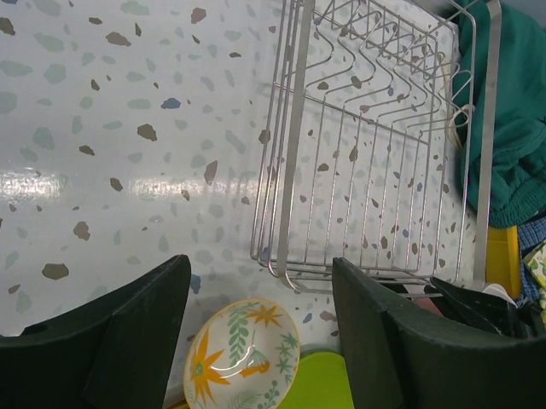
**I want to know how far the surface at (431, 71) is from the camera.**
55.9cm

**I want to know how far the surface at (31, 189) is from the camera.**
27.4cm

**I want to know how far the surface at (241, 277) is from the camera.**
37.2cm

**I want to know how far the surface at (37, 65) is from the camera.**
27.8cm

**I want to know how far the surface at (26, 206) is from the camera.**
27.2cm

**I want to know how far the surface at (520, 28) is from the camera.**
55.1cm

